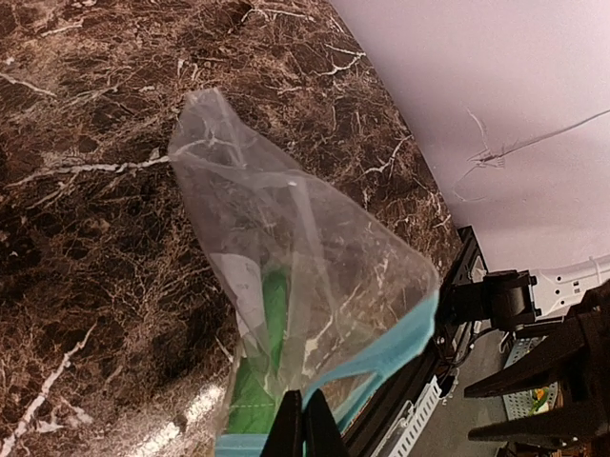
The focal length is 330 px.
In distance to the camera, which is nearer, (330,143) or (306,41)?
(330,143)

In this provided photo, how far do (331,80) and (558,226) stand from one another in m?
0.525

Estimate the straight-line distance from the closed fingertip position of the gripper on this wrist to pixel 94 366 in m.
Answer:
0.176

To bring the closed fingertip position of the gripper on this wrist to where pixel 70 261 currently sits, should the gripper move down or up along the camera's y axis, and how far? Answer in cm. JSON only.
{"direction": "up", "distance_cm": 3.1}

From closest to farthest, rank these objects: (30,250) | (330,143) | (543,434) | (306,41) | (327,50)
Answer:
(543,434) → (30,250) → (330,143) → (306,41) → (327,50)

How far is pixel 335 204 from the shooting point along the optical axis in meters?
0.371

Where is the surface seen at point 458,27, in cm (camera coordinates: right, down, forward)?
(29.5, -36.8, 46.5)

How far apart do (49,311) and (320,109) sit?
0.373 meters

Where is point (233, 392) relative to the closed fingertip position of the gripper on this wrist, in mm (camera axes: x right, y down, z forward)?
(-54, 80, 150)

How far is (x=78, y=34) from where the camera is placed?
22.1 cm

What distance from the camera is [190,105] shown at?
0.934 ft

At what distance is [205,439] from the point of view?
0.715 feet

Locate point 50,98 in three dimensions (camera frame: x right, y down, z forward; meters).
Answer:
(-0.201, -0.107, 0.200)

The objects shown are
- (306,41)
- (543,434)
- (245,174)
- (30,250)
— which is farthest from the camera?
(306,41)

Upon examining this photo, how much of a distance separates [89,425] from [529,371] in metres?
0.283

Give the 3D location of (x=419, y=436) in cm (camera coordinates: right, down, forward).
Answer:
(17.4, 29.2, 37.5)

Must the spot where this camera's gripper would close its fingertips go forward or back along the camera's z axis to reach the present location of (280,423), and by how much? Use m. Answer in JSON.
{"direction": "back", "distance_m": 0.021}

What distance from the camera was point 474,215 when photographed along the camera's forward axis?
24.75 inches

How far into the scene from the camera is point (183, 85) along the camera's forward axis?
28.5 cm

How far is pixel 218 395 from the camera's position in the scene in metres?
0.237

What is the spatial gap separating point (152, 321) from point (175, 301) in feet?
0.080

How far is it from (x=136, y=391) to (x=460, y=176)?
65.1cm

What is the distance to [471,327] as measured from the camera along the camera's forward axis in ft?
1.657

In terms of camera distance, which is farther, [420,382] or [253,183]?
[420,382]

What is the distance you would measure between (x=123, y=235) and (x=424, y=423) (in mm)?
448

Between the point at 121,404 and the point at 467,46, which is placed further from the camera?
the point at 467,46

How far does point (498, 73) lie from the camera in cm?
46.3
